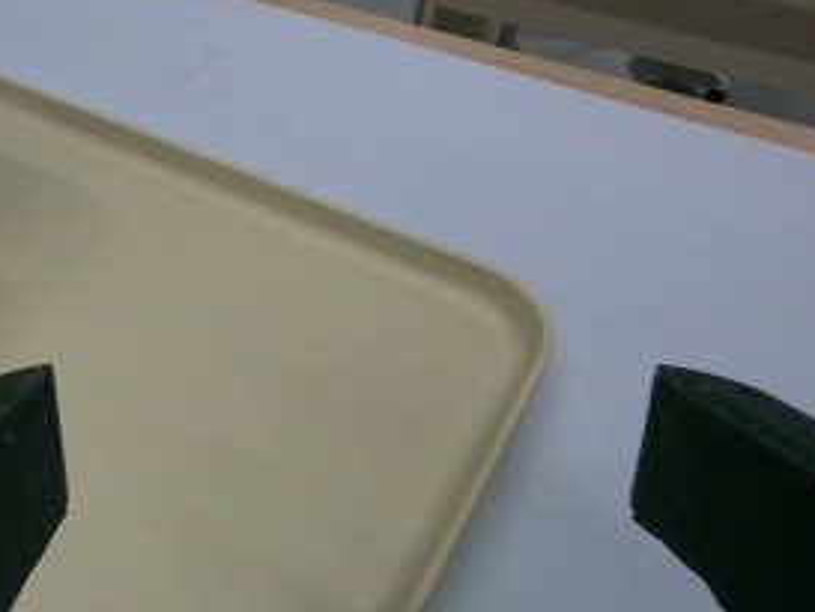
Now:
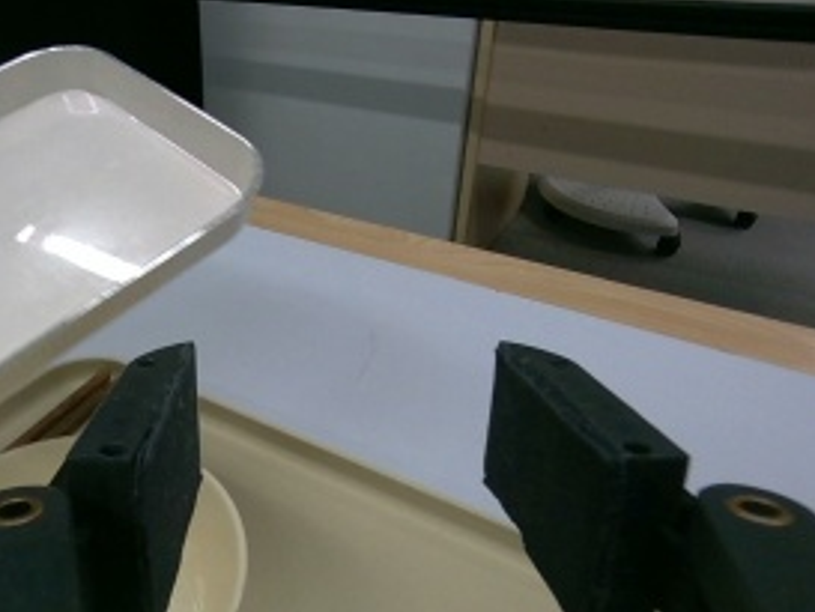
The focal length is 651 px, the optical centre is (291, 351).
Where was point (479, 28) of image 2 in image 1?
out of view
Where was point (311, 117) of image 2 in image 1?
out of view
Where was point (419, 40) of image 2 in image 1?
out of view
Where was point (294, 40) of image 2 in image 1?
out of view
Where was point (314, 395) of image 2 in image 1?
[125, 93]
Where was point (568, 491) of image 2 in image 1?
on the gripper
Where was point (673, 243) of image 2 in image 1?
hidden
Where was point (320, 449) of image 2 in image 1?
[101, 119]
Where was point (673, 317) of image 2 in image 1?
[548, 74]
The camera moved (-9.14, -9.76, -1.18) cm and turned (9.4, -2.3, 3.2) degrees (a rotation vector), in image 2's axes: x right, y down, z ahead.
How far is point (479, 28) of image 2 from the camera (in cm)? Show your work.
Same point in image 1: out of view, so can't triangulate
Depth by eye ≈ 131.2 cm
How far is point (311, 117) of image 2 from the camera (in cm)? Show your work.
Same point in image 1: out of view, so can't triangulate
Depth by eye ≈ 158.4 cm
